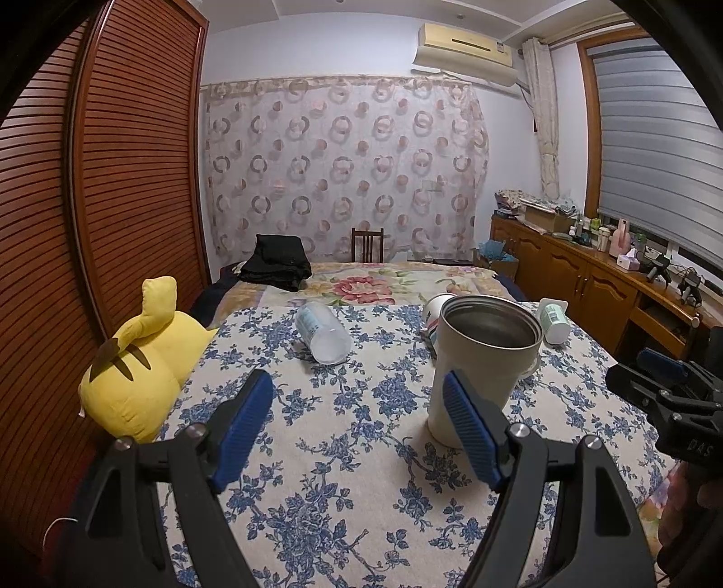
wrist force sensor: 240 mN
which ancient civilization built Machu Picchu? the Inca
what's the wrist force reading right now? 240 mN
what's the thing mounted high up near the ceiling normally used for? It's an air conditioner, used to cool or heat the room.
Depth to the yellow plush toy @ (139,367), please. Answer in millimeters. Just the number. 444
For this photo, is the pale grey-green tumbler @ (478,362) or the blue-flowered cloth @ (353,452) closer to the camera? pale grey-green tumbler
Would you say the frosted plastic cup @ (323,332) lies more than 200 mm from where the camera is? Yes or no? yes
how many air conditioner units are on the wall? one
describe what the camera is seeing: A gripper is over a table with a blue floral cloth holding several cups, in a bedroom with a bed, a yellow plush toy, wooden cabinets and a patterned curtain.
